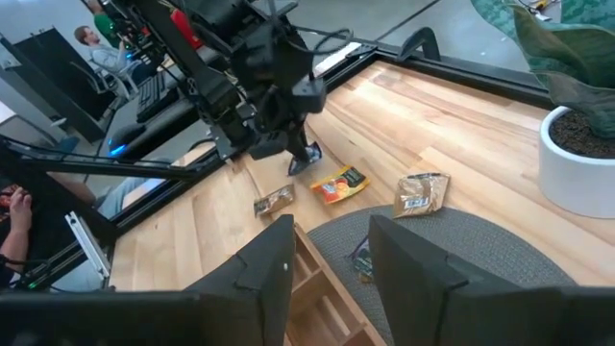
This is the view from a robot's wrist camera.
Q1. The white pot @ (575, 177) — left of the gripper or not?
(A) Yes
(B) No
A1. (B) No

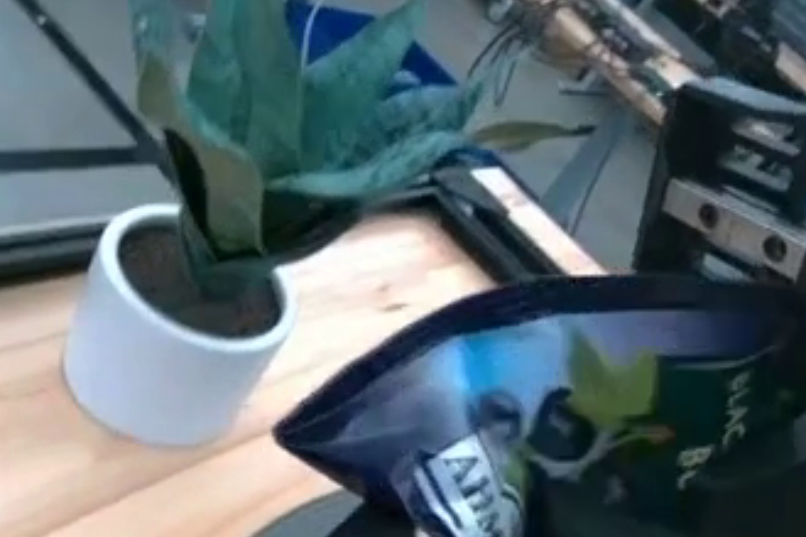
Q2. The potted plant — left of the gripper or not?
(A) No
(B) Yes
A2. (B) Yes

